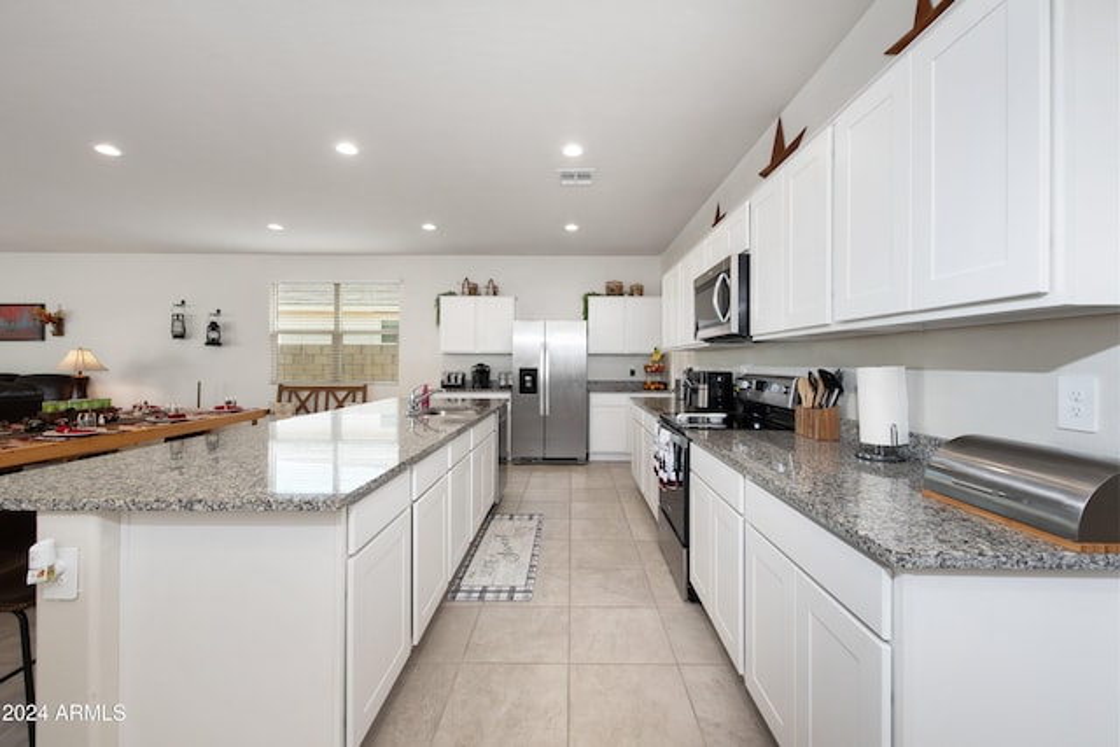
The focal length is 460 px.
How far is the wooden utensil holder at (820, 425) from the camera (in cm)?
192.0
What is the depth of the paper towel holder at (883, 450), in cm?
153.2
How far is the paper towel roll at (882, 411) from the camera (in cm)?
150.7
